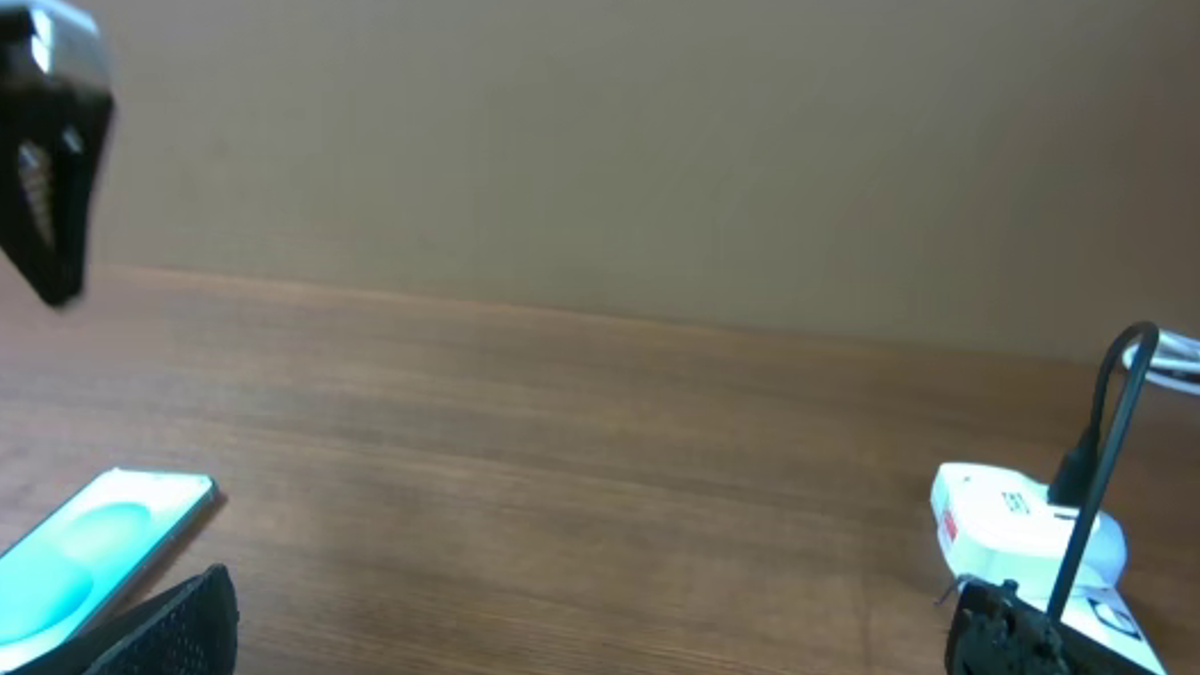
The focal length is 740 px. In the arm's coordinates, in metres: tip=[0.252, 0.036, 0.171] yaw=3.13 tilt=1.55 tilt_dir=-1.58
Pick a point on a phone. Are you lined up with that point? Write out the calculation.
Phone: pixel (71, 564)
Where the gripper would land if lowered vertically: below the image
Error right in the image ≈ -0.237 m
Error up in the image ≈ 0.189 m
Image right, in the arm's axes = (cos(yaw), sin(yaw)) = (cos(3.13), sin(3.13)) = (-1.000, 0.012)
Image up, in the arm's axes = (-sin(yaw), cos(yaw)) = (-0.012, -1.000)
Move = error right × image right + error up × image up = -0.237 × (-1.000, 0.012) + 0.189 × (-0.012, -1.000) = (0.235, -0.192) m
Target = tip + move = (0.252, 0.036) + (0.235, -0.192) = (0.487, -0.156) m
Length of the move = √(0.235² + (-0.192)²) = 0.303 m
Lined up (within 0.02 m)? 0.303 ≥ 0.02, so no
